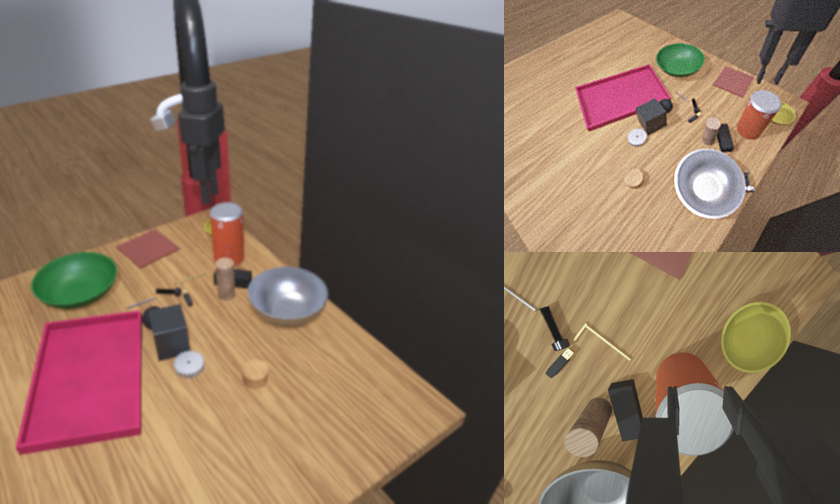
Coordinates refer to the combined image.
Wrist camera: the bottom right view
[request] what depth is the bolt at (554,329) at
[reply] 26.6 cm
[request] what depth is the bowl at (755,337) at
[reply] 29.2 cm
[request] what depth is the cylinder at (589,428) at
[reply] 23.9 cm
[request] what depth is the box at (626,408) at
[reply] 28.8 cm
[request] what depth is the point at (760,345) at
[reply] 29.6 cm
